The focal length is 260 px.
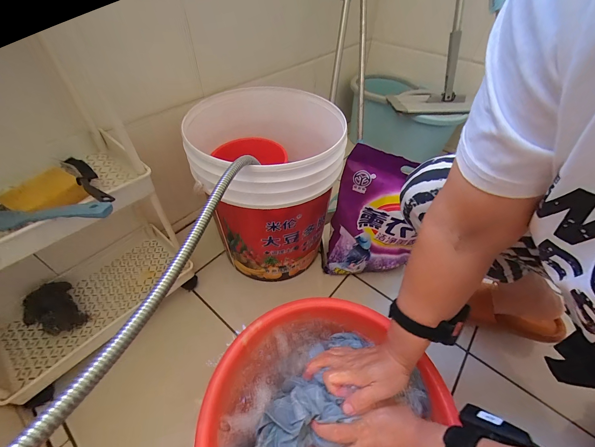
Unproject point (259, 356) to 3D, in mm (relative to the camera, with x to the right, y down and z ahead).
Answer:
(-69, 240, 477)

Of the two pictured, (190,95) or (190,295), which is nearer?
(190,95)

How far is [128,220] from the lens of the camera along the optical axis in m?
0.63

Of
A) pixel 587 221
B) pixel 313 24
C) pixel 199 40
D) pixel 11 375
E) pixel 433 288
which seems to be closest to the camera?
pixel 587 221

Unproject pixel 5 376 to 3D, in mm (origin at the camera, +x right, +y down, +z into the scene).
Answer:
(-525, 275, 475)

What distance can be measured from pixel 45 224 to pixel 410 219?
51.9cm

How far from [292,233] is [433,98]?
0.72 metres

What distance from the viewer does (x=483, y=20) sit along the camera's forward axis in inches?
32.35

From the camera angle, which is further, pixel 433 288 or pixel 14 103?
pixel 14 103

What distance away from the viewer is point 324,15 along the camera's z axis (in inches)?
33.50

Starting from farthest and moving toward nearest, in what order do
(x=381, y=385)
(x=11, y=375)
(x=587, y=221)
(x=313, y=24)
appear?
(x=313, y=24) > (x=11, y=375) > (x=381, y=385) > (x=587, y=221)

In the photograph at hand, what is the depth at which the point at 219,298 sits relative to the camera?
0.69 m

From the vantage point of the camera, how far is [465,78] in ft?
2.91

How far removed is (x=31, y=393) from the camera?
1.485ft

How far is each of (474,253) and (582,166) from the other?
152mm

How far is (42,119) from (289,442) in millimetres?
694

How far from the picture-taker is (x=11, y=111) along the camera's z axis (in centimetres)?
47.5

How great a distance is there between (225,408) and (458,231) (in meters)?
0.43

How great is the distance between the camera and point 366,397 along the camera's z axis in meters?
0.37

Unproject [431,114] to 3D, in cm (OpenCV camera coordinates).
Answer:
(42.8, -34.9, 84.7)

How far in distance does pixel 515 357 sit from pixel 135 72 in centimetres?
100.5

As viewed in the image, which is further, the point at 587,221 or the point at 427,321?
the point at 427,321

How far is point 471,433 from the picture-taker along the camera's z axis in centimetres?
29.8
